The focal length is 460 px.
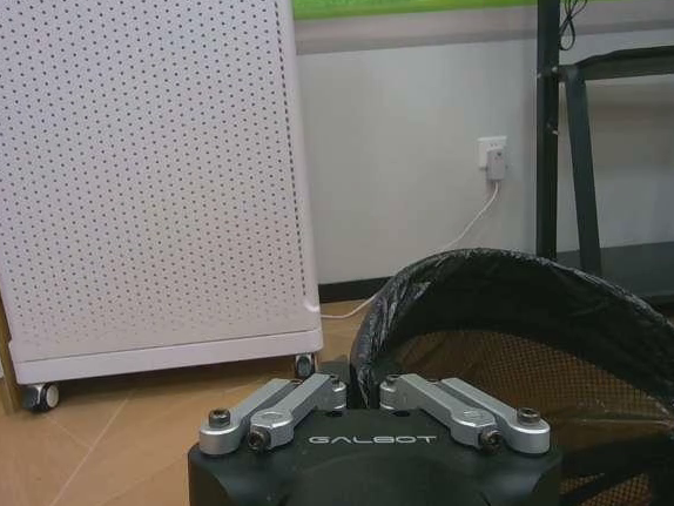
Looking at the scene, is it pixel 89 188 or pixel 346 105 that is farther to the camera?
pixel 346 105

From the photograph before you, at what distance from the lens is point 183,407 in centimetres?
79.8

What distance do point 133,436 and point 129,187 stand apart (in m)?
0.405

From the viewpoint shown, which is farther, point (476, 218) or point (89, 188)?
point (476, 218)

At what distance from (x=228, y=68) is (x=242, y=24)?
0.073 m

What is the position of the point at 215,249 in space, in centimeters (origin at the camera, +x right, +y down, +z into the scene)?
(-21.2, -0.6, 80.2)

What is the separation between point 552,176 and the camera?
48.29 inches

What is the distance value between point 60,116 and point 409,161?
2.814 ft

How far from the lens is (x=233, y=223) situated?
0.798 m

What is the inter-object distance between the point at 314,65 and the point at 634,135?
954 millimetres

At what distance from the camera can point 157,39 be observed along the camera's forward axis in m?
0.734

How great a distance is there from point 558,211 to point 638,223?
266mm

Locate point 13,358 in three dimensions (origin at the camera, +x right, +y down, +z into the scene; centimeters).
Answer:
(-57.3, 18.7, 80.2)

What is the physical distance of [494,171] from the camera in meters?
1.300

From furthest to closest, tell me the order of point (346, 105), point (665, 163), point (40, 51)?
point (665, 163), point (346, 105), point (40, 51)

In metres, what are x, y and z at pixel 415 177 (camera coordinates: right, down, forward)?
(0.220, -0.211, 1.312)

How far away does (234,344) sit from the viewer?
83.4cm

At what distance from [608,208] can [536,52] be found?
511 mm

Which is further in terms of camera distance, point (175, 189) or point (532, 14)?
point (532, 14)

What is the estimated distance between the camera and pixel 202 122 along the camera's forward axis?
0.763 m

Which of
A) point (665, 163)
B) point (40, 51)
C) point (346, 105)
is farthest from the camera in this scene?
point (665, 163)

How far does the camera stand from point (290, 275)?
0.825 metres

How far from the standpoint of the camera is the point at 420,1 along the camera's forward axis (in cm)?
122.6
